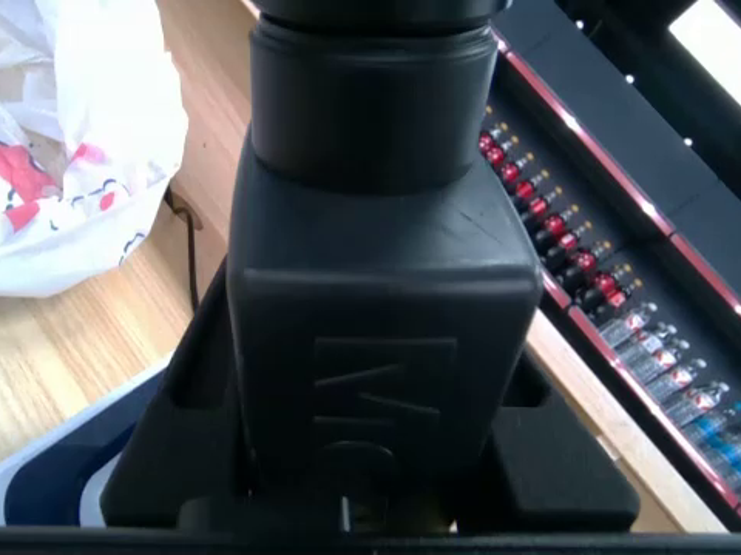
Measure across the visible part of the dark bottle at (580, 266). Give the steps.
Actual size ≈ 20.6 cm
Edge pixels: (565, 287), (598, 242)
Apparent size = √((598 - 565)² + (287 - 242)²) = 56 px
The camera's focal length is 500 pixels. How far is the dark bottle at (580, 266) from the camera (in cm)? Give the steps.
Distance from the camera = focal length · actual size / apparent size = 500 · 20.6 / 56 = 183.9 cm
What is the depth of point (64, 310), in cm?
24.3
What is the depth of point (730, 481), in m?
1.660
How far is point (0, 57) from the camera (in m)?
0.326
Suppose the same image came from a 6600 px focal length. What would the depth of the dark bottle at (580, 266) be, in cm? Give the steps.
Distance from the camera = focal length · actual size / apparent size = 6600 · 20.6 / 56 = 2427.9 cm
